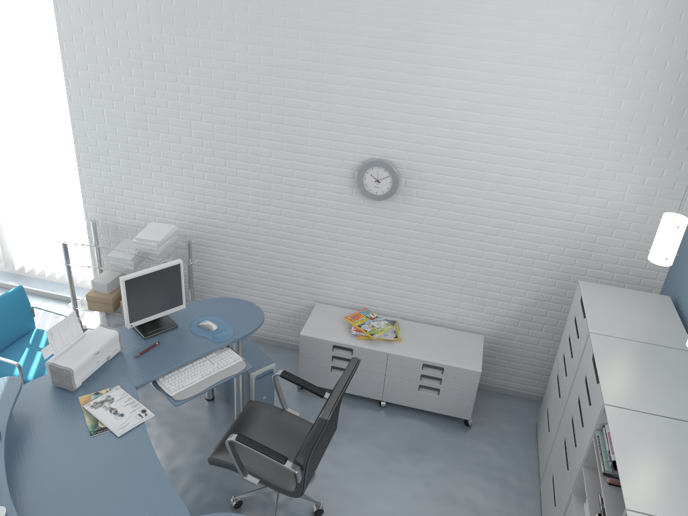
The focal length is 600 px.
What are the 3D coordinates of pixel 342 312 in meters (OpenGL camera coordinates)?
(-0.01, -0.40, -4.33)

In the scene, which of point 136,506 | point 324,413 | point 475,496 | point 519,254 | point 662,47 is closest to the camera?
point 136,506

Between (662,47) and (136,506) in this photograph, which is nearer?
(136,506)

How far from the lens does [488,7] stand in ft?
10.9

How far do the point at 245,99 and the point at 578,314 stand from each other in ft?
8.10

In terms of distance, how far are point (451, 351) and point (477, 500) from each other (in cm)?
95

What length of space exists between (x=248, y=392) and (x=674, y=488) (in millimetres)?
2446

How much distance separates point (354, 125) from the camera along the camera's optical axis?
380 centimetres

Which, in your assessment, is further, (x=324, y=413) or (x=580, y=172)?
(x=580, y=172)

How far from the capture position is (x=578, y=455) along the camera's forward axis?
9.58 ft

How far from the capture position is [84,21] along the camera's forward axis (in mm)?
3927

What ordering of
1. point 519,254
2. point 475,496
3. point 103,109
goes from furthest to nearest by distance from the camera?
point 103,109 > point 519,254 > point 475,496

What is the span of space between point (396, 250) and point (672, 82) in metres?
1.90

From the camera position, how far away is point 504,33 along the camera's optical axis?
335cm

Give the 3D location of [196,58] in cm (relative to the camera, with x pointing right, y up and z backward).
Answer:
(-95, 129, -386)

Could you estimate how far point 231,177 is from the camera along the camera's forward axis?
418 centimetres

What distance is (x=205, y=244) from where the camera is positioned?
4497mm

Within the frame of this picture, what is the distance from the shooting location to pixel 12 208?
483cm

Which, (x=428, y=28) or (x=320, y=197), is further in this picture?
(x=320, y=197)

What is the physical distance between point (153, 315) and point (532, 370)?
265cm

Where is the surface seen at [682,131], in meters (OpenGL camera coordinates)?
(1.91, 0.71, -3.36)

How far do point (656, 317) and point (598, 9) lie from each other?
1.71m

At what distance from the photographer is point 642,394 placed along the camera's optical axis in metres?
2.71
